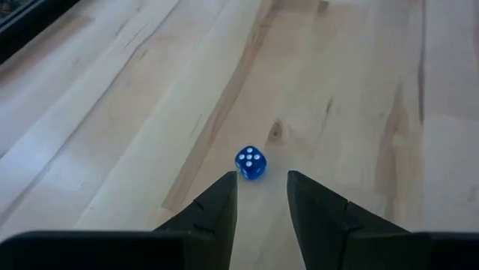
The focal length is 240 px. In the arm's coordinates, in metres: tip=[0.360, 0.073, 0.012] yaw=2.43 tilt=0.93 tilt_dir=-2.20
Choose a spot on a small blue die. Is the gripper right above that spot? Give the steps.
Small blue die: at (251, 163)
Going straight down, the gripper lands at: (266, 201)
Gap right in the picture ~ -0.007 m
Gap up in the picture ~ 0.018 m
Picture right, in the arm's axes = (cos(yaw), sin(yaw)) = (cos(2.43), sin(2.43)) = (-0.757, 0.653)
Picture up, in the arm's axes = (-sin(yaw), cos(yaw)) = (-0.653, -0.757)
Move = gap right * picture right + gap up * picture up = -0.007 * (-0.757, 0.653) + 0.018 * (-0.653, -0.757) = (-0.006, -0.018) m
Goal = tip + move = (0.360, 0.073) + (-0.006, -0.018) = (0.354, 0.055) m
Length of the move = sqrt((-0.006)**2 + (-0.018)**2) = 0.019 m
Lined up (within 0.02 m)? 0.019 < 0.02, so yes
